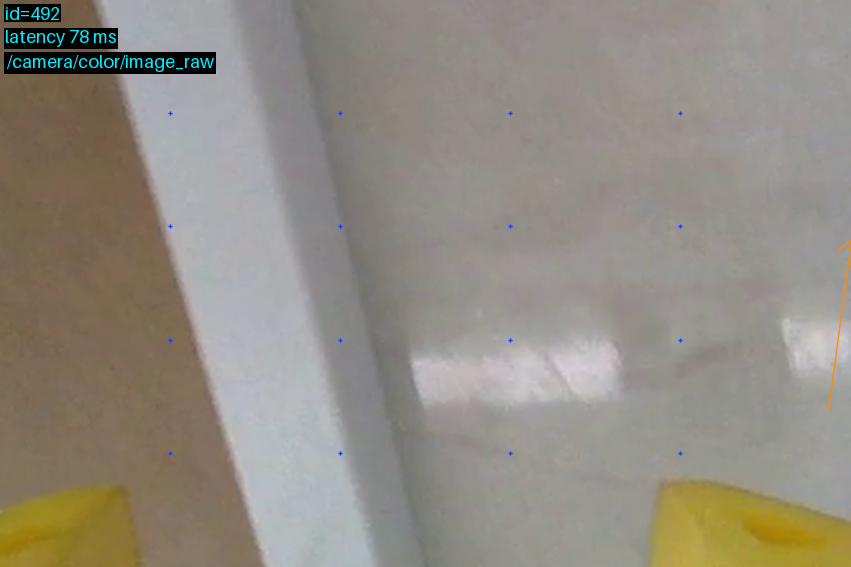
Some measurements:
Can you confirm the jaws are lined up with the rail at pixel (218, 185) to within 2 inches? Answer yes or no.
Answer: yes
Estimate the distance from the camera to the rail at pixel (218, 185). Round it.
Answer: approximately 6 inches
